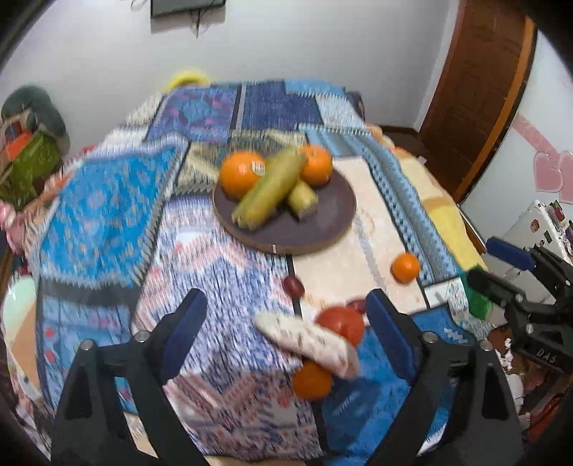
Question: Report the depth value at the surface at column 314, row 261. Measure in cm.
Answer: 25 cm.

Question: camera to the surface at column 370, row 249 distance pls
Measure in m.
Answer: 0.27 m.

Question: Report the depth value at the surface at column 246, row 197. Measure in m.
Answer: 0.24 m.

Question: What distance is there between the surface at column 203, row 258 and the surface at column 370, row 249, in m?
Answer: 0.20 m.

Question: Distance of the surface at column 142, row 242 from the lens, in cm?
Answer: 23 cm.

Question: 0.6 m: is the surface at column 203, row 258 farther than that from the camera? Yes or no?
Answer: No.

